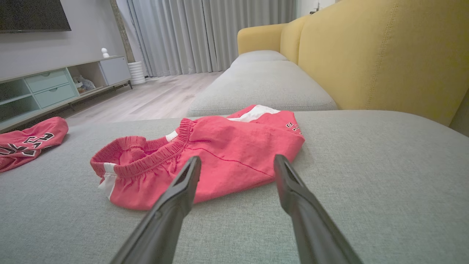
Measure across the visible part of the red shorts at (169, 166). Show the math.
True span ~ 28.8 cm
Opposite edges: (98, 186), (300, 130)
Span in pixels = sqrt((300 - 98)**2 + (186 - 130)**2) = 210 px
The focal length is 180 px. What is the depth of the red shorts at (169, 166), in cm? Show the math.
Depth = focal length * true span / span in pixels = 180 * 28.8 / 210 = 24.7 cm
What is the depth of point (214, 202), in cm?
21.1
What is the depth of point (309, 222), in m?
0.07
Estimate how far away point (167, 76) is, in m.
3.69
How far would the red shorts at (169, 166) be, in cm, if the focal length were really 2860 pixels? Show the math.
Depth = focal length * true span / span in pixels = 2860 * 28.8 / 210 = 392.2 cm
